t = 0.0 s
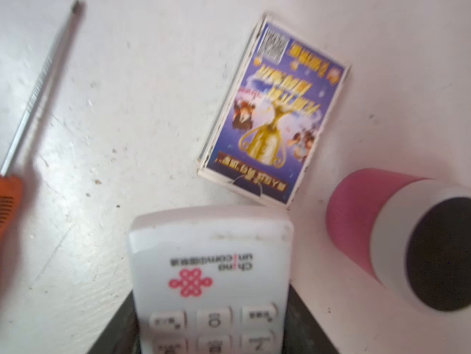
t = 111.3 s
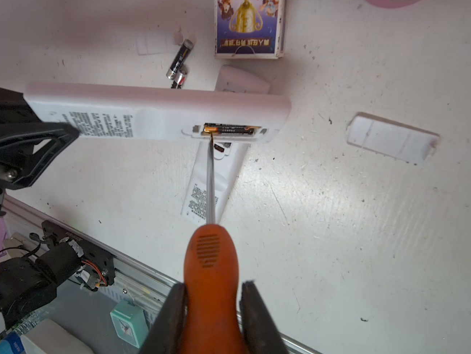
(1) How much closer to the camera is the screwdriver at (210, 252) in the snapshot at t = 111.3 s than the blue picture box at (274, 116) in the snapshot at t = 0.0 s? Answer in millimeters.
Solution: 42 millimeters
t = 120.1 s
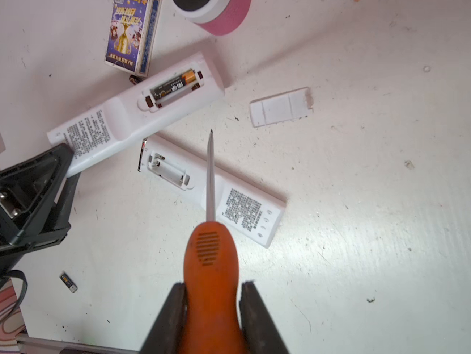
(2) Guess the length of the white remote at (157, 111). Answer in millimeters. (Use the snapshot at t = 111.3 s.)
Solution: ~171 millimeters
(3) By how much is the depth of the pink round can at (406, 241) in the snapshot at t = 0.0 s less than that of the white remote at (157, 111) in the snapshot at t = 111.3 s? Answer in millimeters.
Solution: 57 millimeters
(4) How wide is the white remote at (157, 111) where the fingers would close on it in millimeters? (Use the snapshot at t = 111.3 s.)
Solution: ~39 millimeters
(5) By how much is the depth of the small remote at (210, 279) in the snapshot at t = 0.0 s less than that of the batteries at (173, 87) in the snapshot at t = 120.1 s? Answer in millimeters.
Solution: 166 millimeters
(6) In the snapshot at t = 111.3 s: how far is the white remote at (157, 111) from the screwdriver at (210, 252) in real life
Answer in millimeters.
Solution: ~103 millimeters
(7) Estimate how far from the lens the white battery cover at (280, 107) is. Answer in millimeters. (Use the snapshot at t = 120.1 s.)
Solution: ~239 millimeters
